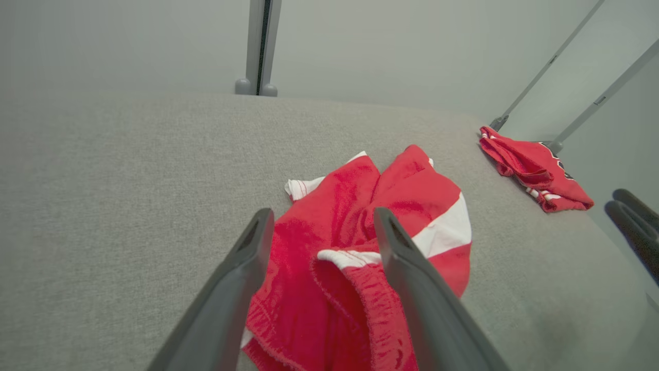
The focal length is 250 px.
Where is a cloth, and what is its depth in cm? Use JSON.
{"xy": [527, 160], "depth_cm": 41.4}
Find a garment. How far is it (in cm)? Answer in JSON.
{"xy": [328, 325], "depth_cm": 16.9}
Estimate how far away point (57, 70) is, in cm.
50.4
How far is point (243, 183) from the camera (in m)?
0.250
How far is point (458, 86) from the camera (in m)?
0.895
